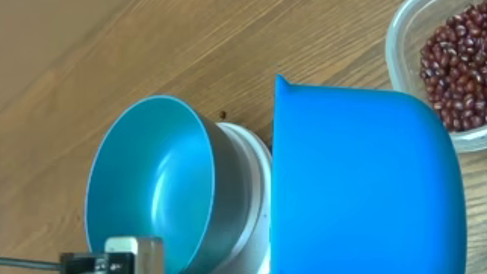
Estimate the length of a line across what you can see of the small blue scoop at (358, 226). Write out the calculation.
True size ≈ 4.1 cm
Edge pixels: (271, 224), (464, 229)
Size in pixels = √((464 − 271)² + (229 − 224)²) = 193 px
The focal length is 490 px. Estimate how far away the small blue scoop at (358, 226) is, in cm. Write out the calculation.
Depth = focal length × true size ÷ size in pixels = 490 × 4.1 ÷ 193 = 10.4 cm
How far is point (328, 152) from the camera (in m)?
0.103
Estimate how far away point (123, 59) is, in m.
0.635
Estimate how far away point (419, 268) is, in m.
0.099
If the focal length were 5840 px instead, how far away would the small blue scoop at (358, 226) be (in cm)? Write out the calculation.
Depth = focal length × true size ÷ size in pixels = 5840 × 4.1 ÷ 193 = 124.1 cm
